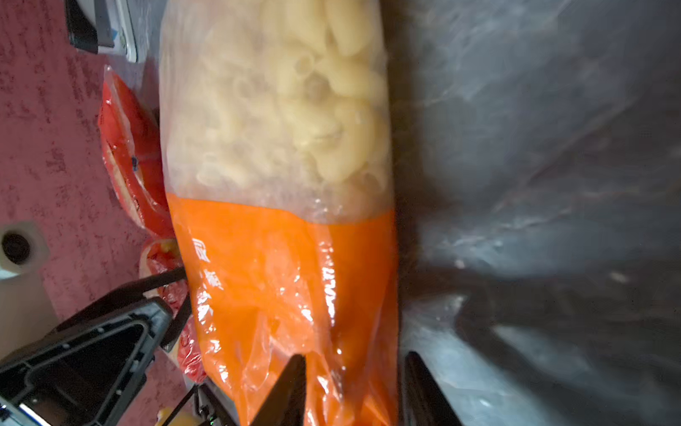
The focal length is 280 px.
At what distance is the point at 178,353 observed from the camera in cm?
28.9

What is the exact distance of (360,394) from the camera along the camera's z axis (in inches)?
3.65

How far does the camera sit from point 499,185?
79 mm

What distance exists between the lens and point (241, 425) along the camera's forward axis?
0.464ft

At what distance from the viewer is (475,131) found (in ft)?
0.264

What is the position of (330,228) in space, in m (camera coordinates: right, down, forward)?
(-0.003, 0.004, 0.084)

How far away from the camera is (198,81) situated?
106 mm

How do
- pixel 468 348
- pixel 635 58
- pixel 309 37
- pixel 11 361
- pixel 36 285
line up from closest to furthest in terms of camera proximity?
pixel 635 58, pixel 309 37, pixel 468 348, pixel 11 361, pixel 36 285

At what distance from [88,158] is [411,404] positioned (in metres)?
0.726

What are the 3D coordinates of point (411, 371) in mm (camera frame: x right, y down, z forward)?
(21, 43, 83)

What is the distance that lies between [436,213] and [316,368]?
0.207ft

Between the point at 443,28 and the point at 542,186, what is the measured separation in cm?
4.9

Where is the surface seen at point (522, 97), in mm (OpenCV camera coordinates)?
(46, -27, 70)

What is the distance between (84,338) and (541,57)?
0.238 m

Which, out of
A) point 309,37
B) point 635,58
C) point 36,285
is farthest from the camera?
point 36,285

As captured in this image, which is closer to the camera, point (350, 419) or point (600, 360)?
point (600, 360)

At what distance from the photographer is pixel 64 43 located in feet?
1.833

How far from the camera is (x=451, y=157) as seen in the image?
0.088 meters

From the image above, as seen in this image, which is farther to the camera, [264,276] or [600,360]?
[264,276]

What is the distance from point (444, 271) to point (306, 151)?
60 millimetres

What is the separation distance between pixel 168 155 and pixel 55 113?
61.7 cm

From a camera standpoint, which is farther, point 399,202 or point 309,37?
point 399,202

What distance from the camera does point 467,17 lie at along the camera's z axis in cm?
7.5
